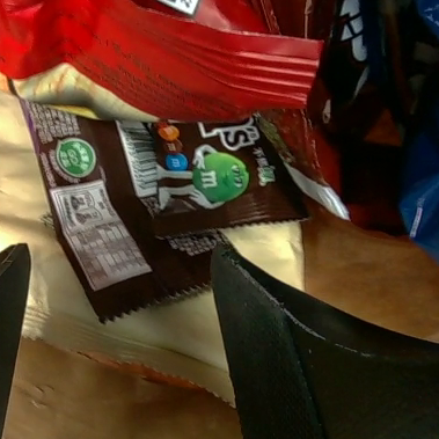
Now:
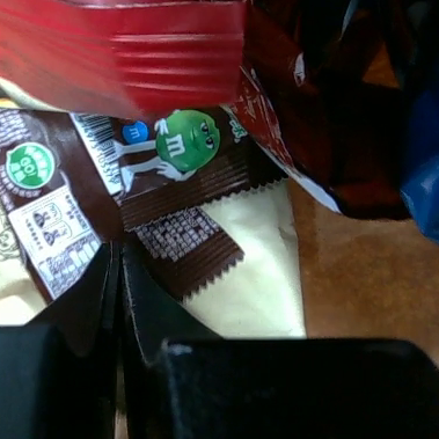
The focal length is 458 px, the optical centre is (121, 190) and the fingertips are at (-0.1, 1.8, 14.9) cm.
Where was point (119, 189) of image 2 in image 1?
[148, 195]
